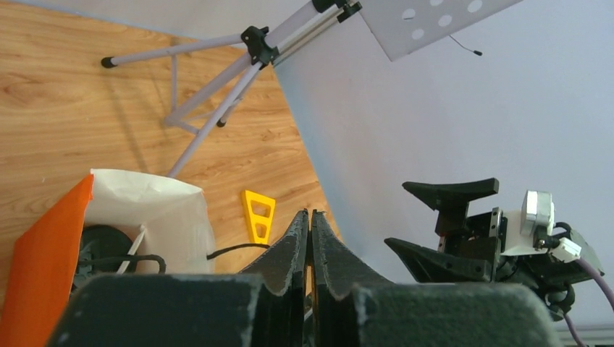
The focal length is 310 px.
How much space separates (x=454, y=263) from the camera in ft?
1.20

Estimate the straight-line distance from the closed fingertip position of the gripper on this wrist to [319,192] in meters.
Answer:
0.84

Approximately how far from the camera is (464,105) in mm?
801

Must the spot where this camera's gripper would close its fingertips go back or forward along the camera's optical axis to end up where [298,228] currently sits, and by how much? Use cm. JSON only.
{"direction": "back", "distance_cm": 3.6}

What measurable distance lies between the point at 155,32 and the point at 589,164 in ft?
3.33

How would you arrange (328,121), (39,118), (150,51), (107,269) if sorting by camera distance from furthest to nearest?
(328,121) → (150,51) → (39,118) → (107,269)

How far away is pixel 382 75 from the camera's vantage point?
2.936 feet

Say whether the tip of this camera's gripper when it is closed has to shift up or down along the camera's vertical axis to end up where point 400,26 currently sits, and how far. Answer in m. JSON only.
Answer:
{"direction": "up", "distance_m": 0.252}

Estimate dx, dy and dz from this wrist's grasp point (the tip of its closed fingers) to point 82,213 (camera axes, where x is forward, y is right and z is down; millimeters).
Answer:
(97, -182, 12)

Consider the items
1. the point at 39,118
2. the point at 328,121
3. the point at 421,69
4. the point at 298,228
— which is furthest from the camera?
the point at 328,121

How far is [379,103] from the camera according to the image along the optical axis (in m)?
0.92

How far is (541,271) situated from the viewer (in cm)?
39.2

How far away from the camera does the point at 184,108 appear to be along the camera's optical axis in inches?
22.71

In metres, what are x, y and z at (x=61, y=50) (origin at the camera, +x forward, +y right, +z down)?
(0.523, -0.424, -0.214)

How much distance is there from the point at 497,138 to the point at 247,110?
25.45 inches

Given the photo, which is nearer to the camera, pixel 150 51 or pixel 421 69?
pixel 150 51

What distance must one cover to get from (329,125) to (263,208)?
385 millimetres

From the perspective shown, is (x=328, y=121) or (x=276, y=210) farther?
(x=328, y=121)

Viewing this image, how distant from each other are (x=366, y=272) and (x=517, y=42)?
2.830 feet

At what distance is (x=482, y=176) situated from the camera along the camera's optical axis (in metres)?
0.81

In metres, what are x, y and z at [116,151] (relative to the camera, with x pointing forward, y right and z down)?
(0.540, -0.342, -0.044)

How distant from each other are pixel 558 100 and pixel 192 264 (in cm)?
82.3

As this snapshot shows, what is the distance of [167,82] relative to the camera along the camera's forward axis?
2.205ft

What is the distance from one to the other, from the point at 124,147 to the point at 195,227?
32.2cm

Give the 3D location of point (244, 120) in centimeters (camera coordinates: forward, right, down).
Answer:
(82.6, -18.1, -14.9)

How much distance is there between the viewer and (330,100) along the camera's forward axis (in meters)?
0.99

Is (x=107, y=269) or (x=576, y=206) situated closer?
(x=107, y=269)
